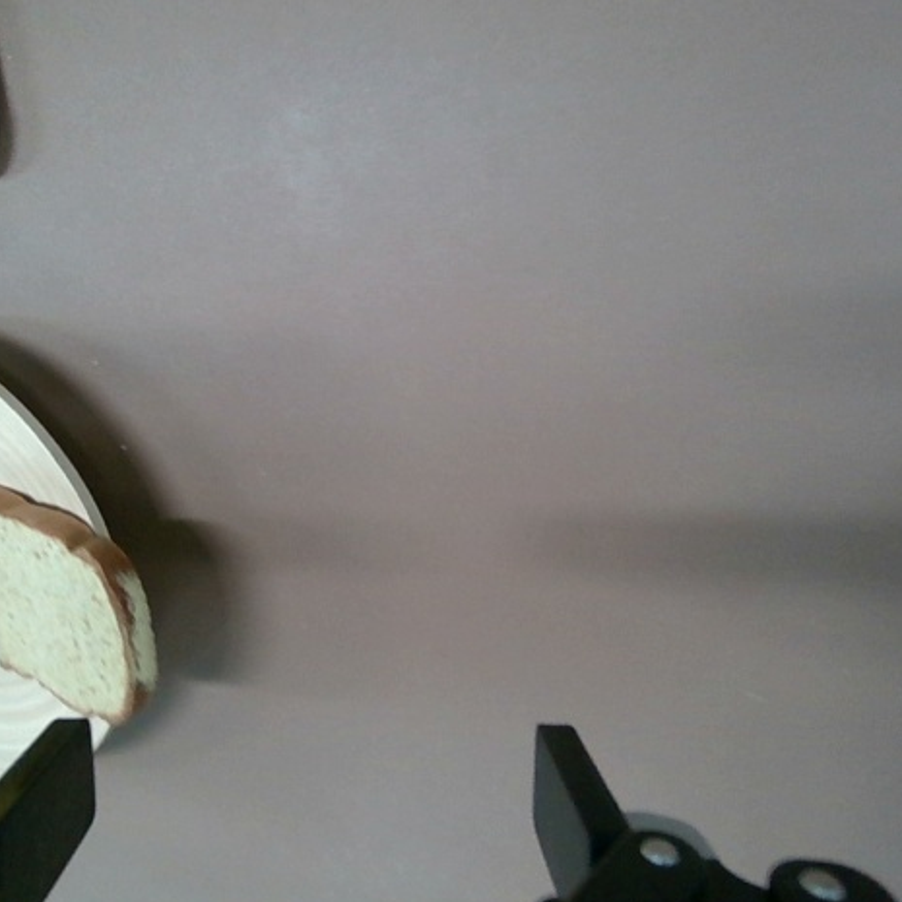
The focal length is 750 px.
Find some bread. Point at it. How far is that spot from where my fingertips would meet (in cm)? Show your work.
Where the fingertips would meet: pixel (320, 740), depth ≈ 16.4 cm
Bread: pixel (68, 610), depth ≈ 37.7 cm
Forward = object depth - fingertip depth = 37.7 - 16.4 = 21.3 cm
Right of the fingertips ≈ -14.1 cm
Down from the fingertips ≈ 1.3 cm
Total distance = sqrt(forward^2 + right^2 + down^2) = sqrt(21.3^2 + (-14.1)^2 + 1.3^2) = 25.6 cm
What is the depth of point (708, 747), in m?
0.343
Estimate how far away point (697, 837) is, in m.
0.358
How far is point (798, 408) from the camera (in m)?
0.288
